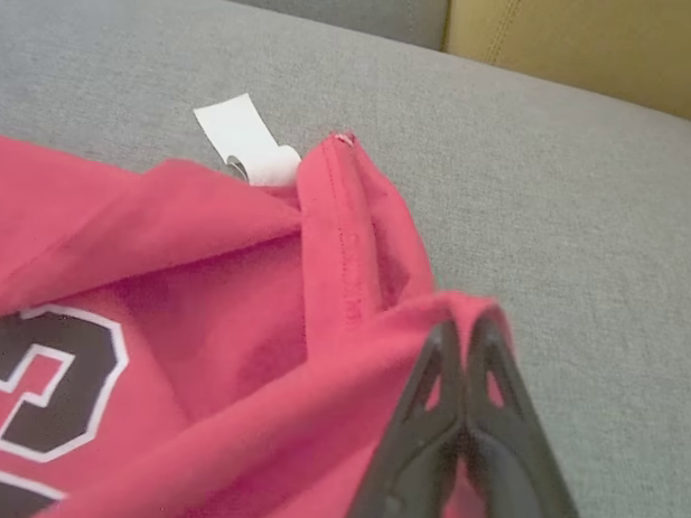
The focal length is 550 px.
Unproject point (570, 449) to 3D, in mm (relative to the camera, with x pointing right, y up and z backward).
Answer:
(86, -74, -199)

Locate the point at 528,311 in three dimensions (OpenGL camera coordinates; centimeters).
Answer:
(7.9, -2.3, -23.1)

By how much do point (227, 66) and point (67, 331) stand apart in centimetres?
16.3

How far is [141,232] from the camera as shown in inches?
6.96

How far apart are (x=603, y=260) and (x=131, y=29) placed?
25.8 cm

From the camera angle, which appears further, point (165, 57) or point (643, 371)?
point (165, 57)

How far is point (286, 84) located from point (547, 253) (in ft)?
0.505

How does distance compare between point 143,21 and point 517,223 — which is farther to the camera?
point 143,21

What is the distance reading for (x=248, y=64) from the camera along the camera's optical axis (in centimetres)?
29.8

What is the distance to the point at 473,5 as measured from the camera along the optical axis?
468 millimetres

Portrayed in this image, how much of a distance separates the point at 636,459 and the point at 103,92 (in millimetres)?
274

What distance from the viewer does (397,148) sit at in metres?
0.275

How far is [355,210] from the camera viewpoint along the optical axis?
0.187 metres

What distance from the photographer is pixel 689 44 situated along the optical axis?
39.6cm

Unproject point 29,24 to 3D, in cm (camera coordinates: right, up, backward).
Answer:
(-14.4, 10.9, -29.2)

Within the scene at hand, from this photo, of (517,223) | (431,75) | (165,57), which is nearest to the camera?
(517,223)

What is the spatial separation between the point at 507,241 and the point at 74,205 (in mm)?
170

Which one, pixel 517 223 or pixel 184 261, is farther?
pixel 517 223

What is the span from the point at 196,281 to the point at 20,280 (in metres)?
0.046

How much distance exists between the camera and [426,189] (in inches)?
10.33

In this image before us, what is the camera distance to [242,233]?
0.185 metres

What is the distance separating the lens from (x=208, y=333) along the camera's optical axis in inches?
7.31

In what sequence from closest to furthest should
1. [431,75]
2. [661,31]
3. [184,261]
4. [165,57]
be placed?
[184,261]
[165,57]
[431,75]
[661,31]
